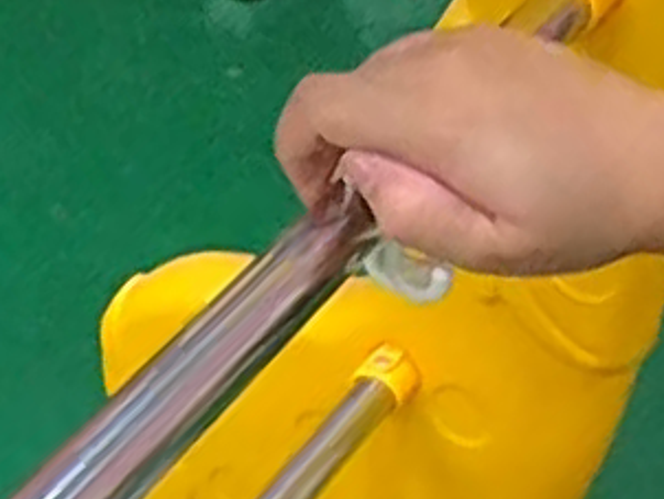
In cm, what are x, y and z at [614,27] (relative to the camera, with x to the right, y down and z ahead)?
(12.0, -9.5, 55.8)

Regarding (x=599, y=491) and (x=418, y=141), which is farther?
(x=599, y=491)

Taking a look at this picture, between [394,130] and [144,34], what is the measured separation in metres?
1.514

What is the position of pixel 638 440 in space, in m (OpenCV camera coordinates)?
(0.245, 0.153, 1.041)

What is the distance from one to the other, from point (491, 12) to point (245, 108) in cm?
120.6

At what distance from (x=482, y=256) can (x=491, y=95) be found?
0.047m

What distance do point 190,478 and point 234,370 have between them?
497 mm

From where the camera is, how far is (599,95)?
386 mm

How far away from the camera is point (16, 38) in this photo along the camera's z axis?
1884 mm

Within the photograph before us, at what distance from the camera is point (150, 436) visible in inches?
16.61

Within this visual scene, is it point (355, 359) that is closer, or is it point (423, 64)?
point (423, 64)

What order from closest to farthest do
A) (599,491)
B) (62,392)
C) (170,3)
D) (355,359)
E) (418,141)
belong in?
(418,141)
(355,359)
(599,491)
(62,392)
(170,3)

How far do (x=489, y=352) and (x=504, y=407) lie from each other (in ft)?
0.126

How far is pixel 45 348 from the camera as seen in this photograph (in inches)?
53.60

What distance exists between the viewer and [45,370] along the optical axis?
135.0cm

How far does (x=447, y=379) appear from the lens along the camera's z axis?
28.12 inches

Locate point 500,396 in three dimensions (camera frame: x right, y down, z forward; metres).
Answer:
(0.091, 0.080, 0.703)

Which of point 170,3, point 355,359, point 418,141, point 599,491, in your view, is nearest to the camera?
point 418,141

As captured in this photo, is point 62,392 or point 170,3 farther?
point 170,3

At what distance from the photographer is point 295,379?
780 millimetres

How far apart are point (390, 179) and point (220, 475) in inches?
20.78

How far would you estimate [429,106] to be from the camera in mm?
376

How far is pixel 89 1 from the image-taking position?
1.861 metres
